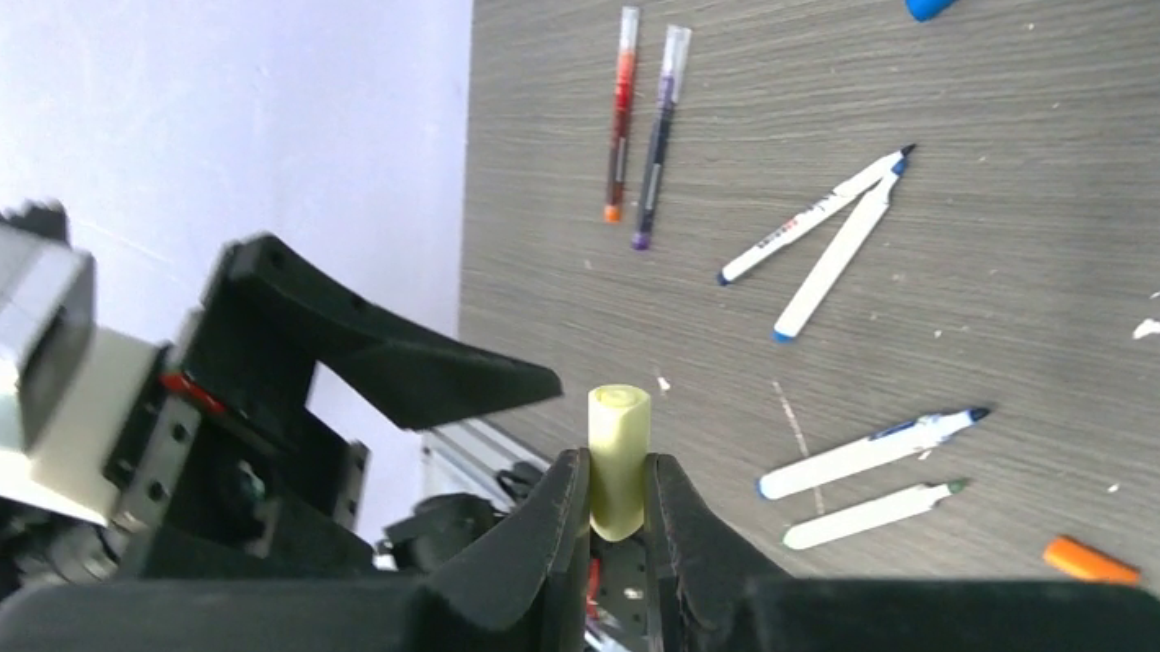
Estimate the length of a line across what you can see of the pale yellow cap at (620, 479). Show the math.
True size: about 3.4 cm
Edge pixels: (620, 384), (620, 541)
Size in pixels = 541 - 384 = 157 px
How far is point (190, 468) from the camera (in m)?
0.210
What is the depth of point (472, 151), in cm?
67.2
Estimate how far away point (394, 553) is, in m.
0.476
